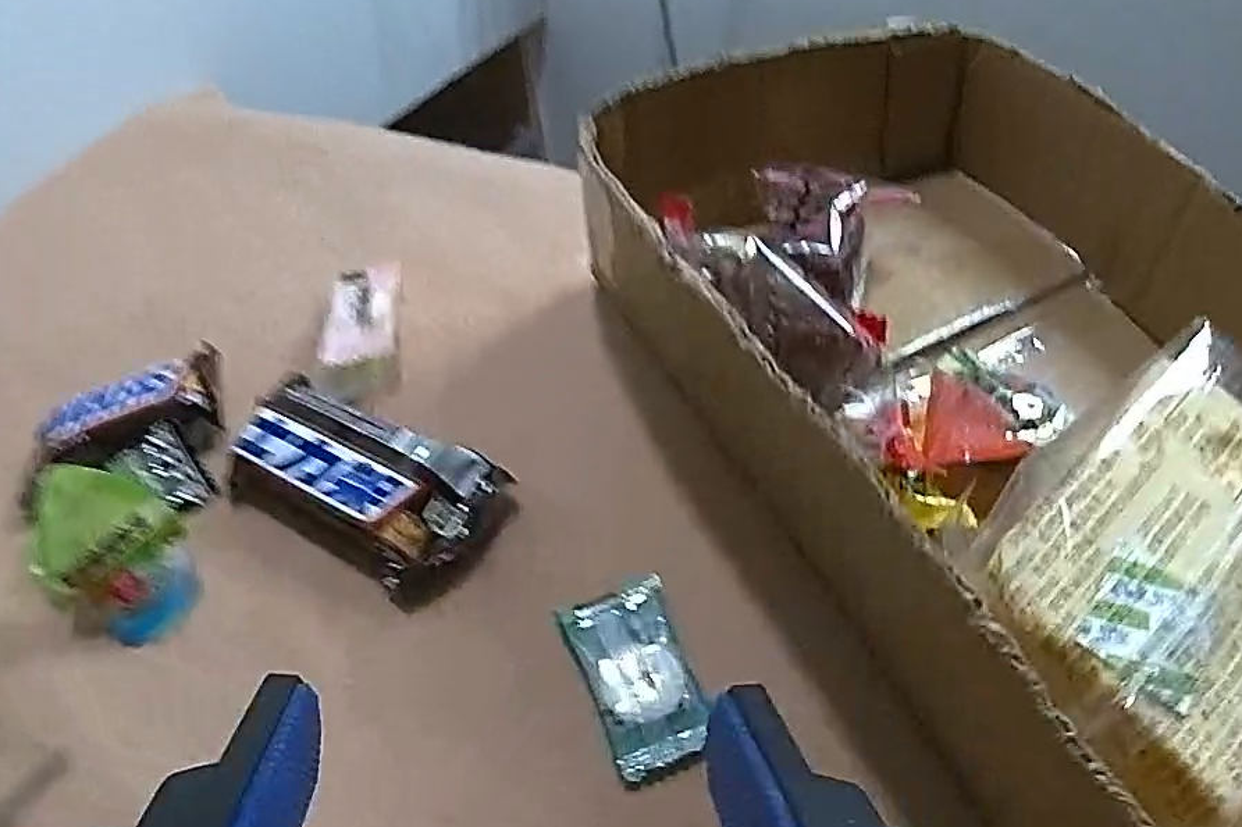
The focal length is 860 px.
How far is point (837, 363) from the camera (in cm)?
18.5
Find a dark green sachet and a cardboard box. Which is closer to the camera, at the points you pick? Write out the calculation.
Dark green sachet: pixel (634, 677), depth ~ 18.6 cm
Cardboard box: pixel (793, 395), depth ~ 15.2 cm
Depths: 15.2 < 18.6
Answer: cardboard box
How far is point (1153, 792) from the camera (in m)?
0.12
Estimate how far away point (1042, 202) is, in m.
0.25
